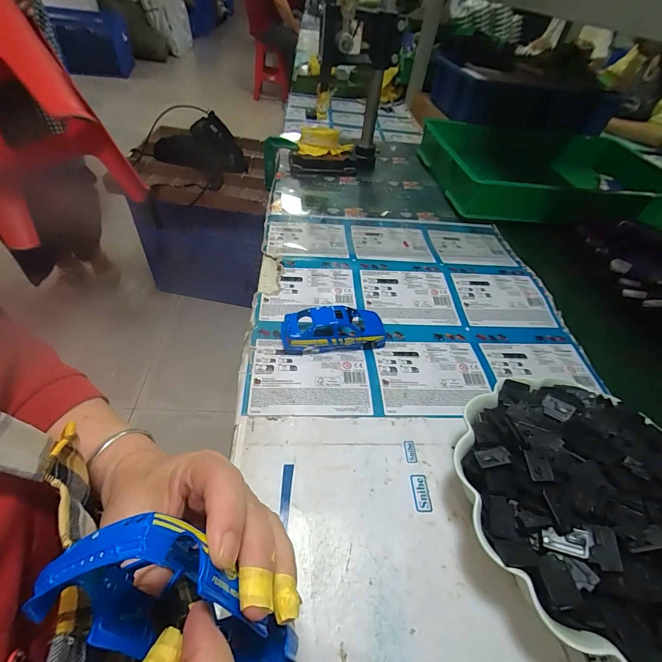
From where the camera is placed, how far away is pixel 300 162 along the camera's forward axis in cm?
78.3

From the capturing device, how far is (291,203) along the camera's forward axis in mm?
688

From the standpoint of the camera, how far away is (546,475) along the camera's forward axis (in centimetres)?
26.7

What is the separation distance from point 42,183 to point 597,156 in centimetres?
176.0

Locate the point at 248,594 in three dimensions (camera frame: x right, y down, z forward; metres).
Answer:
(-0.036, 0.114, 0.151)

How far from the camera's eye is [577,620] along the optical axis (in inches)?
8.99

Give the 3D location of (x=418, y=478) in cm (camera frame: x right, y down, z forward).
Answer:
(8.4, 14.0, 33.3)

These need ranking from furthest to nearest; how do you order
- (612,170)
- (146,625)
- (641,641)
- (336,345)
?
(612,170) > (336,345) > (641,641) > (146,625)

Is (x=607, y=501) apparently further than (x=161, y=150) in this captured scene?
No

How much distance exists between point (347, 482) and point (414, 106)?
1238 mm

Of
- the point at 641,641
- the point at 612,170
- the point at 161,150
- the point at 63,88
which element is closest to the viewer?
the point at 641,641

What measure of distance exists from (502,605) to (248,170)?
132.2cm

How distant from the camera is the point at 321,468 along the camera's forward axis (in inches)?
13.08

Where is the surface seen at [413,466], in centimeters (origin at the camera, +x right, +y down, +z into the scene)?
(8.0, 13.2, 34.1)

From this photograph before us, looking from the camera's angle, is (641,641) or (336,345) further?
(336,345)

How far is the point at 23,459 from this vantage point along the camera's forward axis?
16.9 centimetres

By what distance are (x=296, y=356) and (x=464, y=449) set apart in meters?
0.210

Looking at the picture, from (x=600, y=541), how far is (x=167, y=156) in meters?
1.445

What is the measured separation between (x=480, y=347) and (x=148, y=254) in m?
1.293

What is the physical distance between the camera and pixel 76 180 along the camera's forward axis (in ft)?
4.137

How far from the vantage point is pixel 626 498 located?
0.258 metres

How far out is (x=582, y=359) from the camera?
46.5cm

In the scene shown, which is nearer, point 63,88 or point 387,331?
point 387,331
